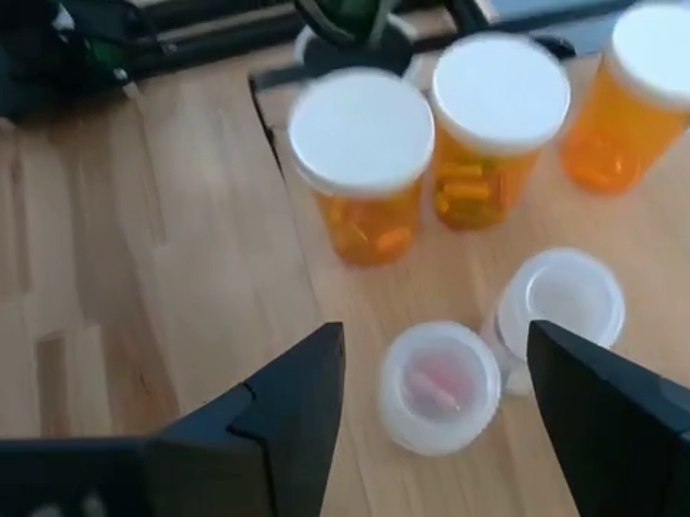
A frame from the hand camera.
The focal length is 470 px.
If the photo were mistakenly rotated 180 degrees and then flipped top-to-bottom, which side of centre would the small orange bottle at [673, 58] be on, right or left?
left
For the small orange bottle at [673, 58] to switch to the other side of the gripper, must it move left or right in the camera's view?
left
